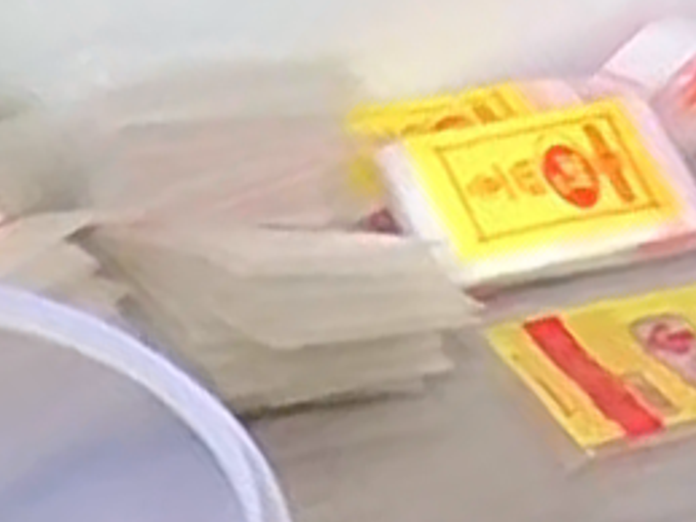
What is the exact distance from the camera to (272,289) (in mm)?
661

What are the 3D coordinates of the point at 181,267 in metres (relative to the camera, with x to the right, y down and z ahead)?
(-0.060, 0.003, 0.651)

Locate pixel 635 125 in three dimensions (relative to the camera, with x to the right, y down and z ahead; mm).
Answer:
(132, -63, 798)

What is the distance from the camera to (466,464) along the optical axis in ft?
2.171

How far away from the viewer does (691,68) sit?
85.1cm

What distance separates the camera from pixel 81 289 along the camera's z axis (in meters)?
0.657

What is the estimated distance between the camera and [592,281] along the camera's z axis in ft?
2.469

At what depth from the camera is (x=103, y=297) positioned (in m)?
0.655

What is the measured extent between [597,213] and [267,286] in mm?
175

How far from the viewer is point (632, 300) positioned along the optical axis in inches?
29.48

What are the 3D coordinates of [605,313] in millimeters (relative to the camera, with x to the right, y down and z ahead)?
(110, 22, 742)

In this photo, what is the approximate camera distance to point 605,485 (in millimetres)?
645

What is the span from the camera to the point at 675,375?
27.69 inches
